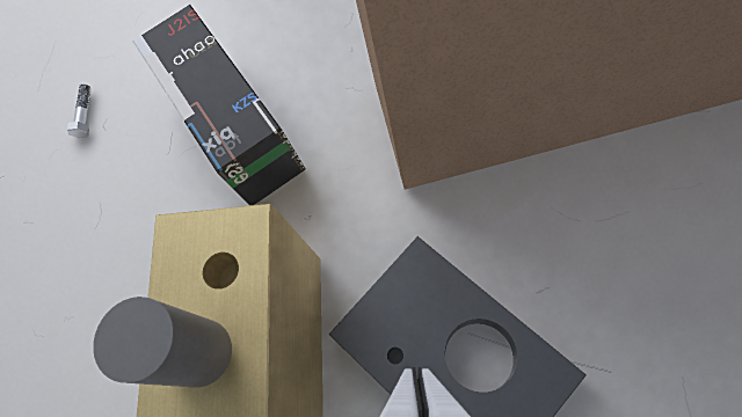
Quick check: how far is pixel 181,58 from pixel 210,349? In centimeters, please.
14.8 centimeters
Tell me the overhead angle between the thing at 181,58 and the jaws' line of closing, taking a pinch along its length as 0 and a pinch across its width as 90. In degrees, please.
55 degrees
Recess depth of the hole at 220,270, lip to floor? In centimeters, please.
1.4 centimeters
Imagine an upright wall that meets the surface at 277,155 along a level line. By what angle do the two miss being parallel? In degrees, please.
0 degrees
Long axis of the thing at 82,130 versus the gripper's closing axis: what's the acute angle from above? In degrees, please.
87 degrees
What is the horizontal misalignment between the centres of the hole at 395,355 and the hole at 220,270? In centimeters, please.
5.5 centimeters
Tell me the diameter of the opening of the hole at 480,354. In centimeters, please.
2.7 centimeters
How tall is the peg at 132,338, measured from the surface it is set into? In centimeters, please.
3.7 centimeters
